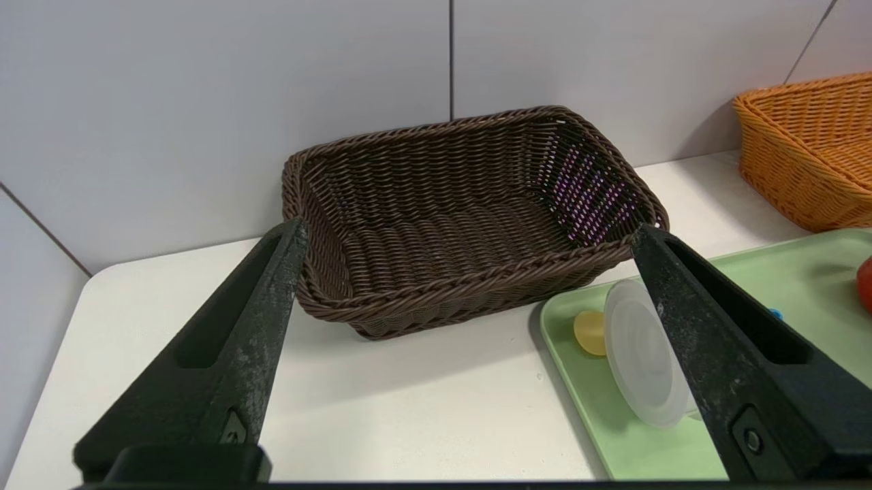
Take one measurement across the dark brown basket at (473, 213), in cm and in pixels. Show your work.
Physical size ~ 19.1 cm
Edge pixels: (456, 119), (492, 311)
Size in pixels = sqrt((492 - 456)**2 + (311 - 119)**2) = 195 px
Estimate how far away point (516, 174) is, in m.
0.486
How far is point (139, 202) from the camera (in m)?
0.422
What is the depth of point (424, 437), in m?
0.335
